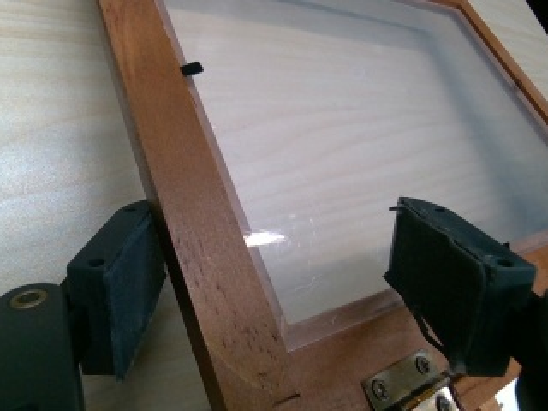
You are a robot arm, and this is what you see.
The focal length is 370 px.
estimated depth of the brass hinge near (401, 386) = 8 cm.
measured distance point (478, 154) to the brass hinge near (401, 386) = 22 cm.
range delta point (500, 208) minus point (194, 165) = 16 cm.
